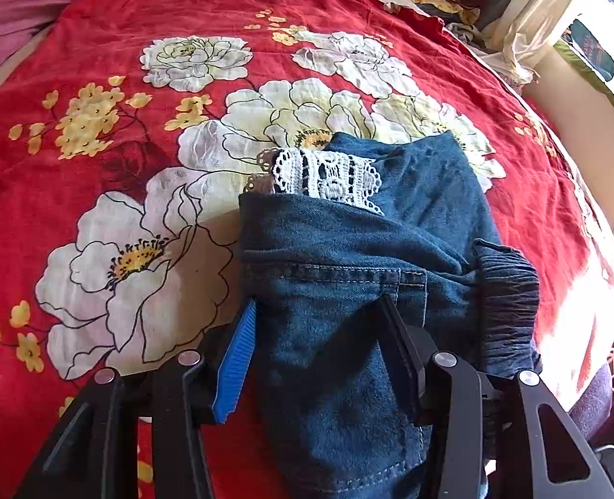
I'd like to know which is nearer the camera: the red flowered bedspread @ x=76, y=195 or the folded blue denim pants @ x=354, y=290. -> folded blue denim pants
depth of the gathered elastic waistband @ x=505, y=295
(Unit: inches) -> 4.5
How far apart are the folded blue denim pants @ x=354, y=290 and the gathered elastic waistband @ x=505, y=295 in real space, point to point in inches? -> 2.9
in the picture how much farther away point x=98, y=169 is than point x=332, y=376
(Unit: inches) -> 2.2
Point x=512, y=165 and point x=298, y=457: which one is nearer to the camera? -> point x=298, y=457
Point x=372, y=373 is how far from the camera in inches? -> 4.2
Camera distance of point x=293, y=255 in inches? -> 4.4
What is the distance between the camera and point x=457, y=92 in inches? -> 13.2
